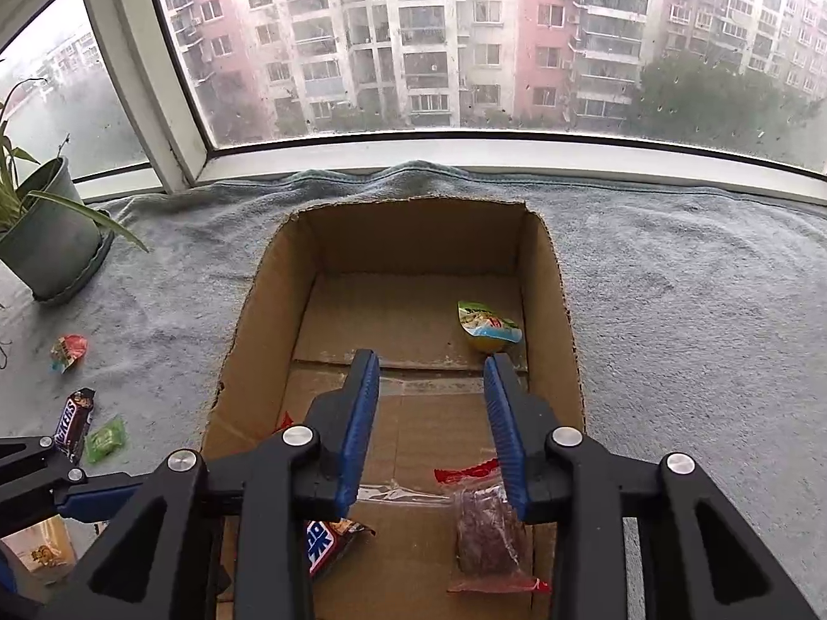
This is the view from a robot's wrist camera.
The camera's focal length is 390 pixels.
> How far away does the yellow jelly cup sit from the point where this was shot?
228 millimetres.
> What's the span of the yellow jelly cup along its longest direction?
39 millimetres.
> Edge to edge, how wide is the yellow jelly cup?
25 millimetres.
